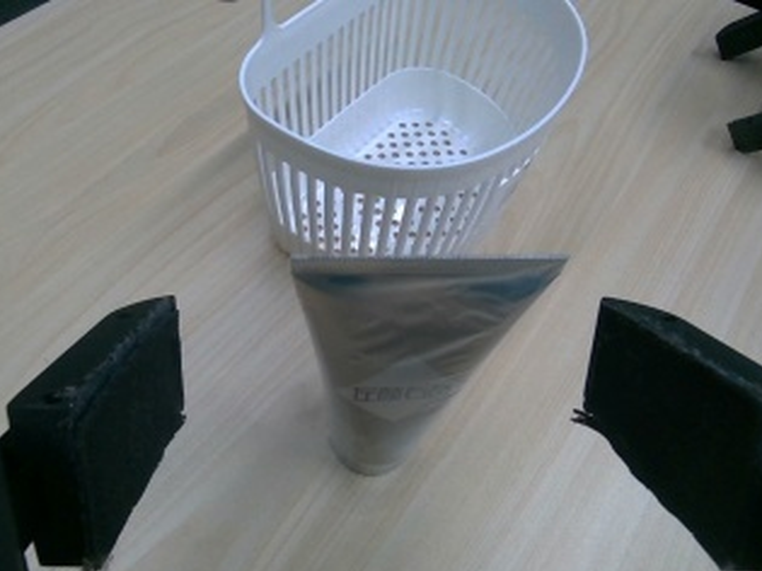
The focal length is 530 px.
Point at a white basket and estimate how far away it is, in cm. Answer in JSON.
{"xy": [407, 90], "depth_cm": 32.6}
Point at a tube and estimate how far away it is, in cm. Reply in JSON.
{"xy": [412, 318], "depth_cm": 12.7}
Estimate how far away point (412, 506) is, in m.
0.224
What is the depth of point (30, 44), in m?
0.365
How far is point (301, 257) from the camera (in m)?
0.118
